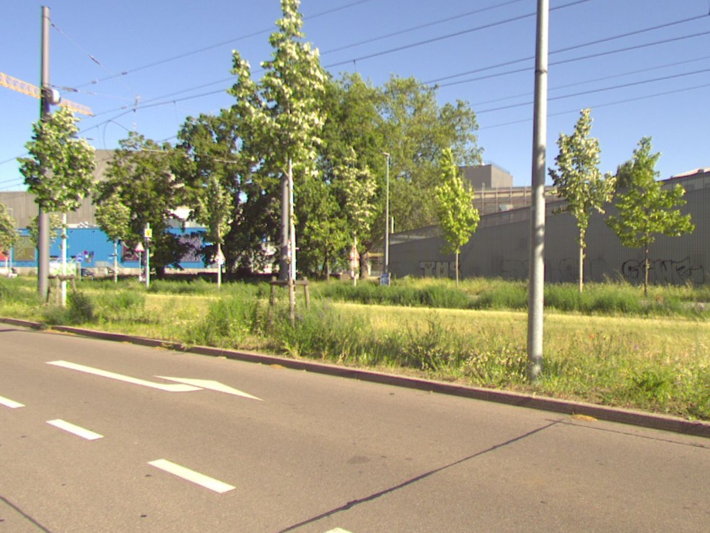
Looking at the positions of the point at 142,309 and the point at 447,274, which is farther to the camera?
the point at 447,274

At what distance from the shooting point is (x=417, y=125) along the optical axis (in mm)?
69613

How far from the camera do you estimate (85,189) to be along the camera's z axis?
19.2 meters

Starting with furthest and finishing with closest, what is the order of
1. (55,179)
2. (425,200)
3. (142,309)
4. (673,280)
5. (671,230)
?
(425,200) → (673,280) → (671,230) → (142,309) → (55,179)

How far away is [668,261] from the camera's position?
3609 centimetres

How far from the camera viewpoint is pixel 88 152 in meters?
18.9

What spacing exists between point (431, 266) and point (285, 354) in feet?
137

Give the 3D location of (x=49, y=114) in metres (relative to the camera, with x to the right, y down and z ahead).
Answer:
(-8.23, -4.02, 18.66)

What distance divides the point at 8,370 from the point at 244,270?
56764mm

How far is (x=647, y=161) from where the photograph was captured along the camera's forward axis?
1244 inches

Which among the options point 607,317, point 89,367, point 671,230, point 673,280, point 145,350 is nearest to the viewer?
point 89,367

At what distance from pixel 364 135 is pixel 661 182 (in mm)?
26472

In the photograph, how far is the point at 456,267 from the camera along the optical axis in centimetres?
4018

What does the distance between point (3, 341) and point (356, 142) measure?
4266 cm

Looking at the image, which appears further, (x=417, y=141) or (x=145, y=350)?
(x=417, y=141)

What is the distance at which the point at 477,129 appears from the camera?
2533 inches

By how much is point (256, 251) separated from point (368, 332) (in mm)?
50166

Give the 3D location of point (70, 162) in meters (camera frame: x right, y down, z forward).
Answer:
(-7.97, -2.86, 19.37)

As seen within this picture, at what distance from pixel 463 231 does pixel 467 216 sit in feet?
2.97

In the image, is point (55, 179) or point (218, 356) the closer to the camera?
point (218, 356)

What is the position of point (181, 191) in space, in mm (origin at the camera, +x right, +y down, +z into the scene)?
(-15028, -6465, 59207)

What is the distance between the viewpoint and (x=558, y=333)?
11.4 meters

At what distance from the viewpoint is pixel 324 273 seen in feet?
177
